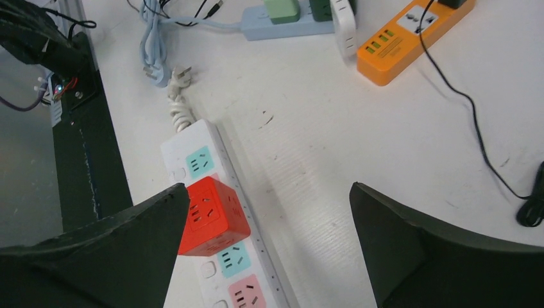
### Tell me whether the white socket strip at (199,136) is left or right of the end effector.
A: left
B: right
A: left

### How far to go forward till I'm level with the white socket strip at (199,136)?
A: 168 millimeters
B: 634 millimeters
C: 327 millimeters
A: 168 millimeters

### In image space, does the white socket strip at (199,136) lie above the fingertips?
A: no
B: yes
B: yes

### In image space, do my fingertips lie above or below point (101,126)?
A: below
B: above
A: below

